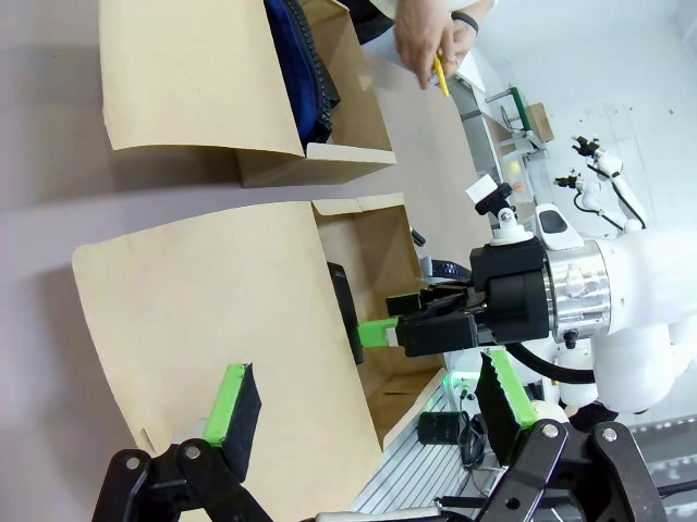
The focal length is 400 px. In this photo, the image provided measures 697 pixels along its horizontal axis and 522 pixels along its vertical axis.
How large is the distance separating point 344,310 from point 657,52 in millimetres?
3531

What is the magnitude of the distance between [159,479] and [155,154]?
298 mm

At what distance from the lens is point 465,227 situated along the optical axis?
0.90 meters

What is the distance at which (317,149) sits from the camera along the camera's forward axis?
1.146 feet

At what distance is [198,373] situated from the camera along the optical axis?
0.716 feet

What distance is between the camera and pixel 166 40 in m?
0.21

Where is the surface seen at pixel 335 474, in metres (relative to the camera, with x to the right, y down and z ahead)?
(-0.009, 0.165, 0.284)

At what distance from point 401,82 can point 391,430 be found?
0.69m

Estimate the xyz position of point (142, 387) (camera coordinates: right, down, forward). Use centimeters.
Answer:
(-11.3, 6.6, 18.9)

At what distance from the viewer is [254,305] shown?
26.3 centimetres

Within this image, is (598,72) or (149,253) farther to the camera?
(598,72)

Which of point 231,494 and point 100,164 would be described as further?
point 100,164

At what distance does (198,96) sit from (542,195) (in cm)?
325.1

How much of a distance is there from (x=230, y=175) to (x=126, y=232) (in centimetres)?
12.9

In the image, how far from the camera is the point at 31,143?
0.21m

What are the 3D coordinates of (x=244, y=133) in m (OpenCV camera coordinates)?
(-0.074, -0.097, 0.266)

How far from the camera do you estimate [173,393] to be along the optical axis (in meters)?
0.20

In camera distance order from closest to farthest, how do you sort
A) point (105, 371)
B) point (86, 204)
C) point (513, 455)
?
point (513, 455) → point (105, 371) → point (86, 204)

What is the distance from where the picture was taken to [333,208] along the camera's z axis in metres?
0.35

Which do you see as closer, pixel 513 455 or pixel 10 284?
pixel 513 455

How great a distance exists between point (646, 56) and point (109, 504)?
371.0 cm

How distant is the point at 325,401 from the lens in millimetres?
295

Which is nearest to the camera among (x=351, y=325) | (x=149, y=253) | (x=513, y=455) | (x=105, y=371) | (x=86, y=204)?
(x=513, y=455)
